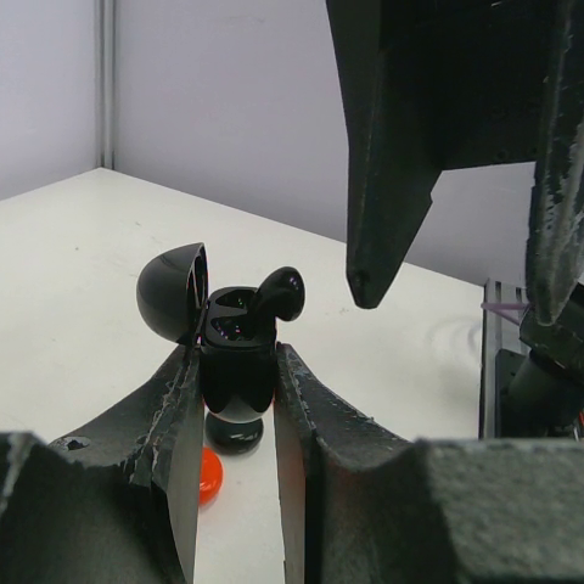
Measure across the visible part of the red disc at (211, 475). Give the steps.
Actual size ≈ 3.5 cm
Edges: (211, 450), (211, 499)
Size in the image = 499 − 450 = 49 px
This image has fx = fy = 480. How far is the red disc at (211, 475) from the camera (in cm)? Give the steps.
Depth = focal length × actual size / size in the image = 480 × 3.5 / 49 = 34.3 cm
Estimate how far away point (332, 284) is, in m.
0.65
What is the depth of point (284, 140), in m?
0.78
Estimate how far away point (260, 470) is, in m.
0.38
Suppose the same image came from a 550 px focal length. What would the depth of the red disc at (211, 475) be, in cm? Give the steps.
Depth = focal length × actual size / size in the image = 550 × 3.5 / 49 = 39.3 cm
